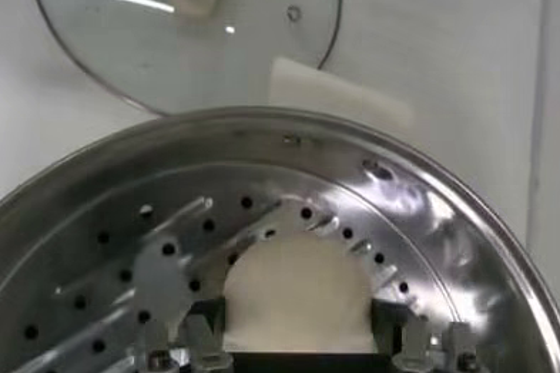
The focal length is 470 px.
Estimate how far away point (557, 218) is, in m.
0.481
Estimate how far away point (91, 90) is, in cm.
39.1
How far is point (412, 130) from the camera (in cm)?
46.2
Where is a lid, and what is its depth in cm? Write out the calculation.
Position in the image: (177, 12)
Edge pixels: (49, 24), (338, 24)
Apparent size = 338 − 49 = 289 px
Actual size ≈ 25.8 cm
Distance = focal length × actual size ÷ apparent size = 470 × 25.8 ÷ 289 = 42.0 cm
